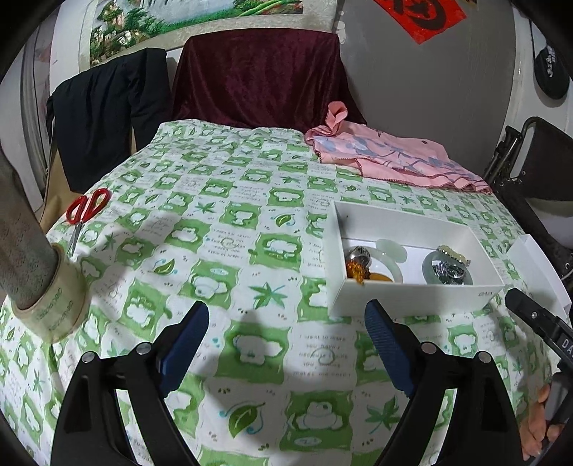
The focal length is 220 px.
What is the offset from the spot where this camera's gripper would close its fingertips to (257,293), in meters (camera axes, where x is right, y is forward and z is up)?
(-0.024, 0.040, -0.004)

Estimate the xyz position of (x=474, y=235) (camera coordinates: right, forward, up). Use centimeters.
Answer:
(22.1, 19.2, 1.0)

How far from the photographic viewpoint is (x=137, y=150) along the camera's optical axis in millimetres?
564

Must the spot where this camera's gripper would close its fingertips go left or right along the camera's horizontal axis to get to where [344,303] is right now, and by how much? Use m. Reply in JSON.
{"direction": "right", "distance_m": 0.041}

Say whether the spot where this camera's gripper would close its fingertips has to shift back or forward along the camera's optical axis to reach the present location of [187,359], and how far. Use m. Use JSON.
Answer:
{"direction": "back", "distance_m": 0.055}

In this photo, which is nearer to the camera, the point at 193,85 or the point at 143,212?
the point at 143,212

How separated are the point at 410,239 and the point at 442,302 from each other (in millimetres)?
91

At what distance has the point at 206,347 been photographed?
0.436ft

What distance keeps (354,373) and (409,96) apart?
82.3cm

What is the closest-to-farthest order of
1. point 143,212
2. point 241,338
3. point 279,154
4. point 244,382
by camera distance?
point 244,382 → point 241,338 → point 143,212 → point 279,154

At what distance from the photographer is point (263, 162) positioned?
352mm

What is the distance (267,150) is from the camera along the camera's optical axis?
1.295 ft

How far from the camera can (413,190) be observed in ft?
1.116

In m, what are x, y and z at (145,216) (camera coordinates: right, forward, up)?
(-0.173, 0.227, 0.034)

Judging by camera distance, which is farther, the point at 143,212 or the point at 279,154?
the point at 279,154

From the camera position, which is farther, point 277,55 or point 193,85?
point 193,85

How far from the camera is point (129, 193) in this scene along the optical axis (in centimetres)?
26.5

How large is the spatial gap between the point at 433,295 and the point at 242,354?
149mm

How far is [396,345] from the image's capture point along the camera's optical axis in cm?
7.3

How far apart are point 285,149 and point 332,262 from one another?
30.1 cm

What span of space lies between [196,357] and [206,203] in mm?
183

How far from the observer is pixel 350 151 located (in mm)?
407

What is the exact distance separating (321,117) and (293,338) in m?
0.499

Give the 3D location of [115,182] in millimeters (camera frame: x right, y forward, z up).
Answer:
(-297, 284, 107)

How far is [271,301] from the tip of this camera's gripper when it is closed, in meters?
0.040

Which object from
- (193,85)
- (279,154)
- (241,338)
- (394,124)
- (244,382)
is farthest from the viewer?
(394,124)

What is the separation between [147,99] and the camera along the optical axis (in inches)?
19.06
